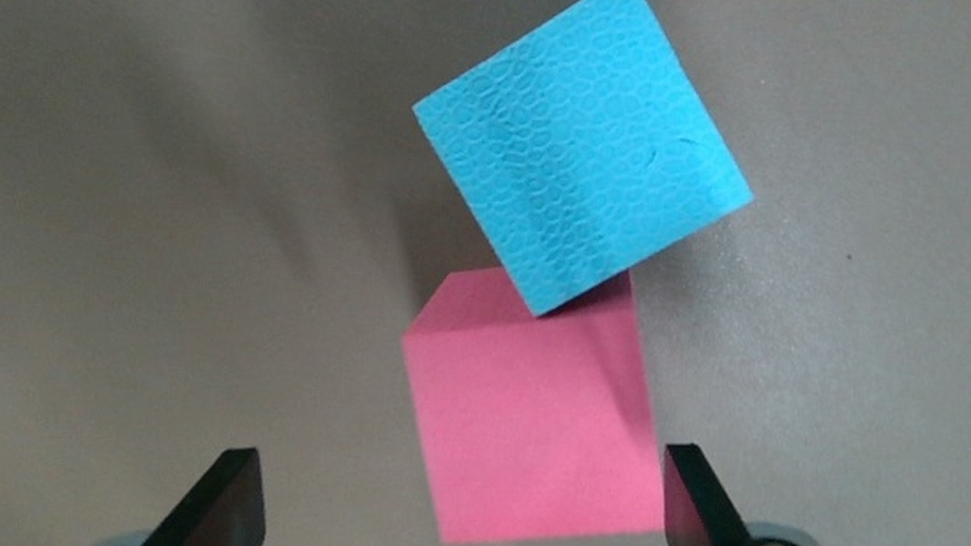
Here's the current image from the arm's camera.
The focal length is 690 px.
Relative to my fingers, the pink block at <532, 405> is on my right.
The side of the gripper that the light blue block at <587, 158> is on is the right.
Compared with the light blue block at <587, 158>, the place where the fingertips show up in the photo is lower.
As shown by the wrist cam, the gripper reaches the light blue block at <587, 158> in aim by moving up.
